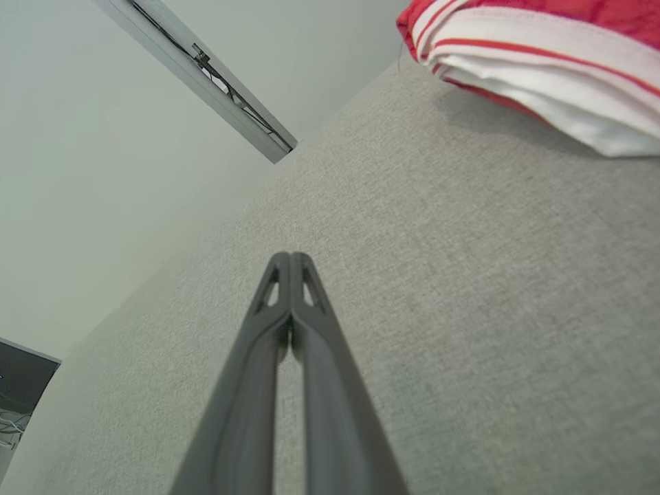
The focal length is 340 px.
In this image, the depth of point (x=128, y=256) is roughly 31 inches.
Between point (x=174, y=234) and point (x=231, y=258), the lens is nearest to point (x=231, y=258).
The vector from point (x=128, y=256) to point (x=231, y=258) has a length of 24 inches.
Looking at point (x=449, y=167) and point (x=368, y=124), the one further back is point (x=368, y=124).
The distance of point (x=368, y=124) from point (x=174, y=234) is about 25 inches.
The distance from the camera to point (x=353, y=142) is 11 inches.
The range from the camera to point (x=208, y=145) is 26 inches.
